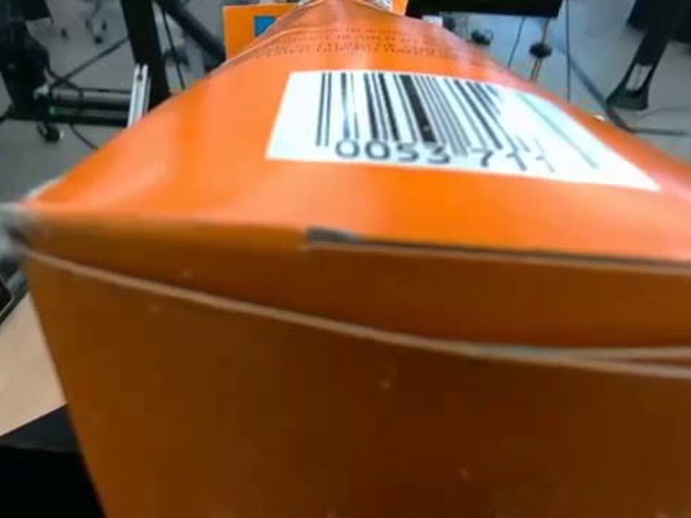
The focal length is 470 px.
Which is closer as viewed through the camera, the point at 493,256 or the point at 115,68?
the point at 493,256

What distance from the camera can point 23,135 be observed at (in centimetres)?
246.8

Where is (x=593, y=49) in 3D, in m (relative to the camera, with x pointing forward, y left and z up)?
(3.972, -2.071, 1.749)

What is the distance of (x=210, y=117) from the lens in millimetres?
62

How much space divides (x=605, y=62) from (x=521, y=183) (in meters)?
4.479

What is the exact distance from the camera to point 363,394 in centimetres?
4.2

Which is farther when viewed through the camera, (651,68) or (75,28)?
(75,28)

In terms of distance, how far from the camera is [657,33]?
123.91 inches

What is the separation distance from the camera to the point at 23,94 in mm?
759

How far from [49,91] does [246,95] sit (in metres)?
0.916

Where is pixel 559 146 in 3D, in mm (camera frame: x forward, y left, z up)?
(62, -28, 15)

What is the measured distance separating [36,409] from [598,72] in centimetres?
414.3

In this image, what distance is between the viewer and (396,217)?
0.043 metres

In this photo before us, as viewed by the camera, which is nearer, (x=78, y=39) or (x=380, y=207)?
(x=380, y=207)

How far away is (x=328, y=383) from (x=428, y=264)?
0.045ft

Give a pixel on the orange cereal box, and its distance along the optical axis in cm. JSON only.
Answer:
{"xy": [415, 288], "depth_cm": 4.0}

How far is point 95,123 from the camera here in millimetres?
793

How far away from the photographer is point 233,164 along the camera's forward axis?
1.96 inches
